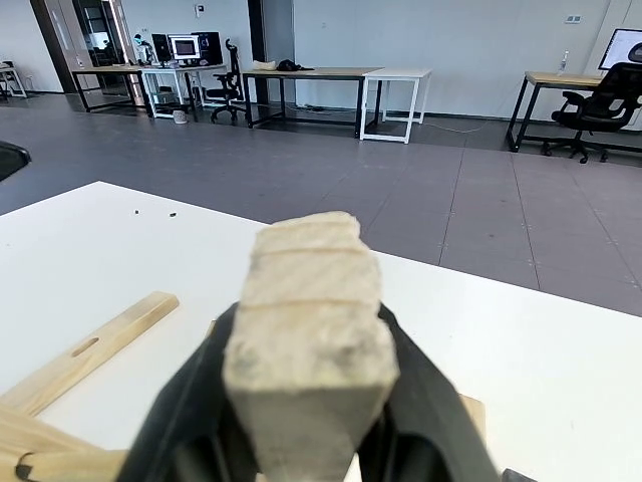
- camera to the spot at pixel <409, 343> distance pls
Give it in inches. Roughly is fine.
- Approx. 3 inches.
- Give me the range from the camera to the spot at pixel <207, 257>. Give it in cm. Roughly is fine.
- Approx. 43 centimetres.
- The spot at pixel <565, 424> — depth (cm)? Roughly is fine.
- Approx. 24 centimetres.
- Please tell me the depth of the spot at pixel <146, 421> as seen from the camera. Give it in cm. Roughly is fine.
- Approx. 6 centimetres.
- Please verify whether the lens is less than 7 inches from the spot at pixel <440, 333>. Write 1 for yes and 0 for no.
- 0
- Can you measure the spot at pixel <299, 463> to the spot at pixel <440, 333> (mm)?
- Approx. 280 millimetres.
